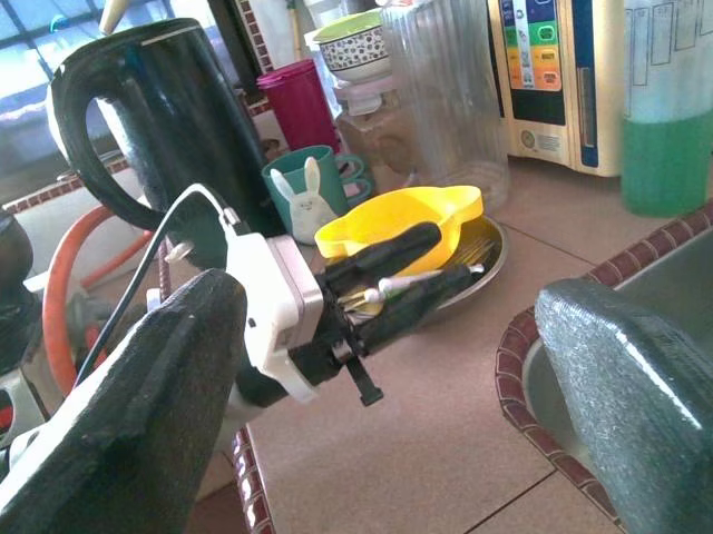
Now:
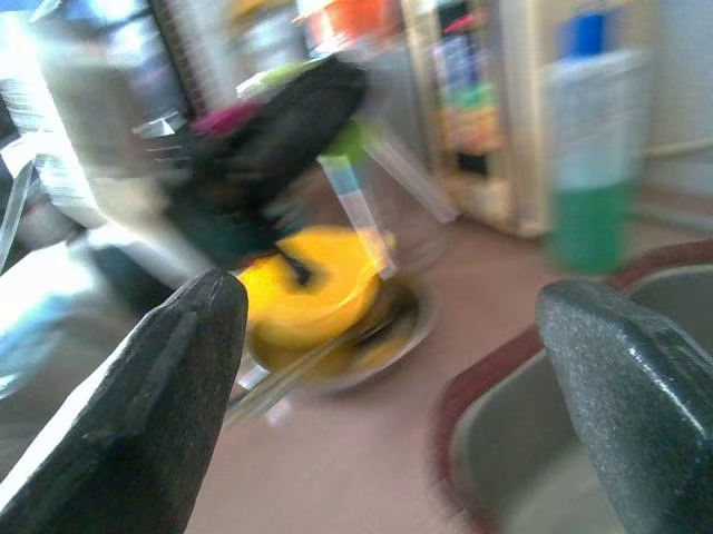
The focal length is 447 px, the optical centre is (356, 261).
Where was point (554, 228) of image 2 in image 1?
[629, 166]
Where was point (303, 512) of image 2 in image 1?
[389, 422]
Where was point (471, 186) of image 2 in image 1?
[541, 128]
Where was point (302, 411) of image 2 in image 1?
hidden
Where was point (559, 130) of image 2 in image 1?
[641, 62]
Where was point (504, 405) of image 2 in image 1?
hidden
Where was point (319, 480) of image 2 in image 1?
[401, 396]
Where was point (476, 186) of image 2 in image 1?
[546, 128]
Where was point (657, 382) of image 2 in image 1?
on the gripper
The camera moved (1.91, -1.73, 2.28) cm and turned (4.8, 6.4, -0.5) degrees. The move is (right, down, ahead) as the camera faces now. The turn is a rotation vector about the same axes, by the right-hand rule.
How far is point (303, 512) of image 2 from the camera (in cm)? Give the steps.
Match in image 1: (389, 422)
Lens distortion: small
Without the rotation = (389, 422) rotated by (-4.8, -6.4, 0.5) degrees = (338, 465)
Parallax in y = 465 − 512 = -47 px
Pixels from centre = 465 − 261 = 204 px
Depth = (focal length × move down − pixels from centre × move ahead) / parallax = (447 × (-1.73) − 204 × 2.28) / (-47) = (-773.31 − 465.12) / (-47) = -1238.43 / (-47) = 26.3 cm
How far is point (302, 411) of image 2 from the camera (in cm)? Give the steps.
Match in image 1: hidden, so can't triangulate
Depth ≈ 32.6 cm
